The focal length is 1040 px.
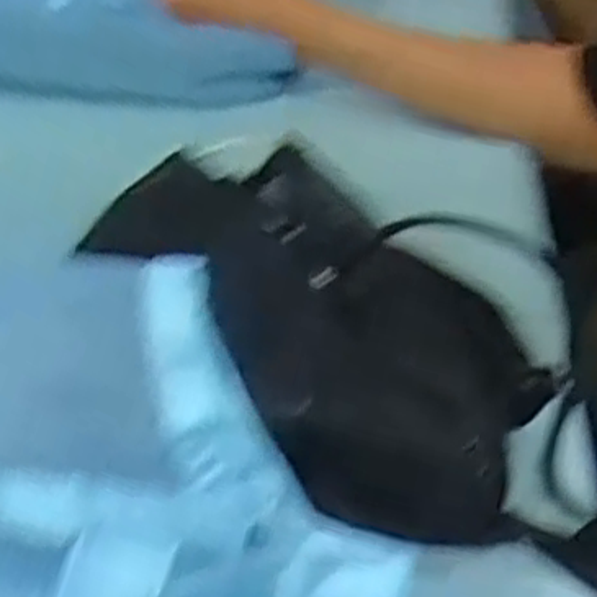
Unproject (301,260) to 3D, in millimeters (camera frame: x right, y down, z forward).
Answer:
(1, -17, 472)

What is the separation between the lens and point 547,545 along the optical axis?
1.279ft

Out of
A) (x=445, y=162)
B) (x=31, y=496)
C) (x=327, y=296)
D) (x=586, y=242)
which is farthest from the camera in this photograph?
(x=586, y=242)

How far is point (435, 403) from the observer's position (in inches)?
16.01

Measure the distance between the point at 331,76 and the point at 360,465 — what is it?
0.39 meters

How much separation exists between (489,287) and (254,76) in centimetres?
29.2

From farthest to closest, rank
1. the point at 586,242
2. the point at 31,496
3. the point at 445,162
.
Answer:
1. the point at 586,242
2. the point at 445,162
3. the point at 31,496

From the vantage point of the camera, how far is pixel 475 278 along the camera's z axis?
0.50 meters

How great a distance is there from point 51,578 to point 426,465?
0.490 feet

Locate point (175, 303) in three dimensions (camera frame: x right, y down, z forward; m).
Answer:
(-0.046, 0.002, 0.394)

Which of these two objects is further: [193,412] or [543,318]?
[543,318]

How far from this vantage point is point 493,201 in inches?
27.68

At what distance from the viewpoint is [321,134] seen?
2.405 feet

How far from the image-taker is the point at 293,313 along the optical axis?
1.419ft

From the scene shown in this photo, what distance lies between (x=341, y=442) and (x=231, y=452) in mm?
42

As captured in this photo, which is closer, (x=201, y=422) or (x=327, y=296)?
(x=201, y=422)

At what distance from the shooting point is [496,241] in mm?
484

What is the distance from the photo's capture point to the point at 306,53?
0.71 metres

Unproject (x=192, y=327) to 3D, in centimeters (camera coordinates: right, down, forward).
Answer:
(-4.0, 1.1, 39.2)

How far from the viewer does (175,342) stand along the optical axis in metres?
0.39

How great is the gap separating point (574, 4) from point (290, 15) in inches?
21.05

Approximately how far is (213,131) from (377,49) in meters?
0.13

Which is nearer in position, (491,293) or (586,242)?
(491,293)
